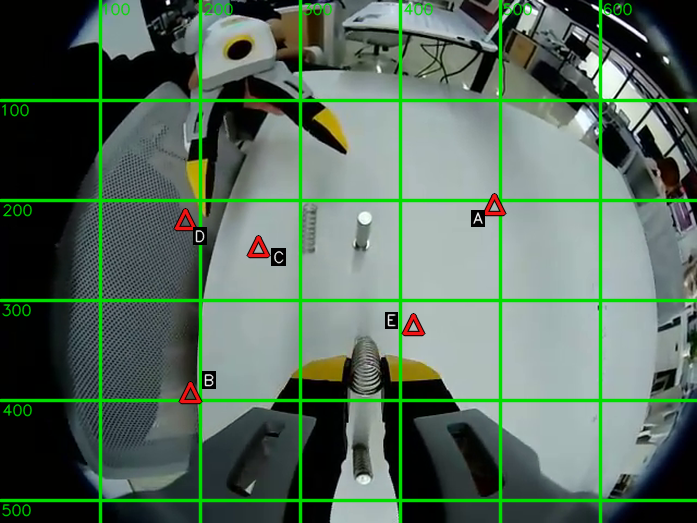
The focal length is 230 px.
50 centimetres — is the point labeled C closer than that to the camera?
yes
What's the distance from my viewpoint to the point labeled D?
about 22.7 centimetres
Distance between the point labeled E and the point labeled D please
about 29.2 centimetres
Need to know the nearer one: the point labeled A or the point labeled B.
the point labeled B
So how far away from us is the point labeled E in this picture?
about 21.4 centimetres
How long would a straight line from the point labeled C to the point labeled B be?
about 20.2 centimetres
